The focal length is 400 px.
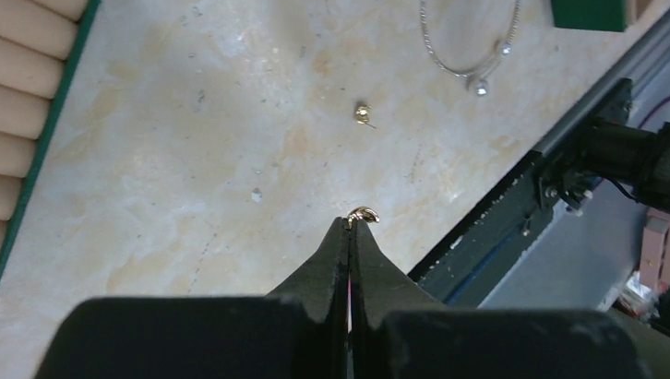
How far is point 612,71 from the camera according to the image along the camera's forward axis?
0.453 metres

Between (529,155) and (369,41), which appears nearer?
(369,41)

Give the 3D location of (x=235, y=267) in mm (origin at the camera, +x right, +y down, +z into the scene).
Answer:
(-60, 48, 246)

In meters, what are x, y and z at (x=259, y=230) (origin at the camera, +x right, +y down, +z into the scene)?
(-0.046, 0.025, 0.246)

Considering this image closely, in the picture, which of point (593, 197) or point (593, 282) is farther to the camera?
point (593, 282)

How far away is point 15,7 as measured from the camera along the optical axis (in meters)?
0.133

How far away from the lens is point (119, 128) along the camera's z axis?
7.13 inches

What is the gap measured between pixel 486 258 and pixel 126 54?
0.381 metres

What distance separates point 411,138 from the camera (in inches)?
11.56

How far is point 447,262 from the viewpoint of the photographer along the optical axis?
0.383 m

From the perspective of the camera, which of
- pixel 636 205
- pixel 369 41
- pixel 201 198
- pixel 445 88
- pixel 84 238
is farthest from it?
pixel 636 205

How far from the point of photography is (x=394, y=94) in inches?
10.57

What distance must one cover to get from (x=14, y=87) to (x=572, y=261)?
668mm

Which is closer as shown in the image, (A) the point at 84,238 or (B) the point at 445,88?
(A) the point at 84,238

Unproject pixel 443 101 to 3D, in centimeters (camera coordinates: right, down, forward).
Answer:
(8.3, -6.7, 30.0)

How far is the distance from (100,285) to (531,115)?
375 mm

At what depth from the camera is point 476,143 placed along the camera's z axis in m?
0.344

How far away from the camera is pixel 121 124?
0.181 m

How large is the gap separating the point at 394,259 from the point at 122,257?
0.679 ft

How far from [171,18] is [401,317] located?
0.605 feet

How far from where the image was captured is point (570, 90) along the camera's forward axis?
41.0cm

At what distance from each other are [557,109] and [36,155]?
17.16 inches

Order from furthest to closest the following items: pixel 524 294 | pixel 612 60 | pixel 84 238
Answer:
pixel 524 294 → pixel 612 60 → pixel 84 238
